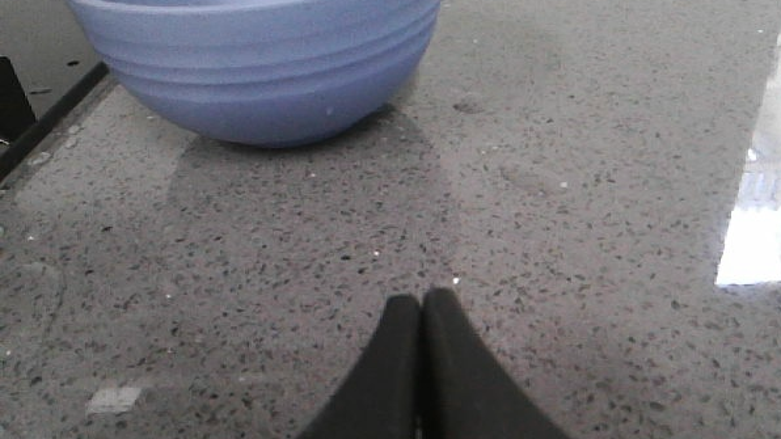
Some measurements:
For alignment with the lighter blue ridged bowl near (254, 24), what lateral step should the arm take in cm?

left by 5.0 cm

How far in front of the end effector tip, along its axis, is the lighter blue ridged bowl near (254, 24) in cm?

approx. 9.9 cm

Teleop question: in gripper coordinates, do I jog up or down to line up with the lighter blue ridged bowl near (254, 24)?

up

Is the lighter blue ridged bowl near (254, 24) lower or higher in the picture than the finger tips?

higher

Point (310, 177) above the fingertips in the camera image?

yes

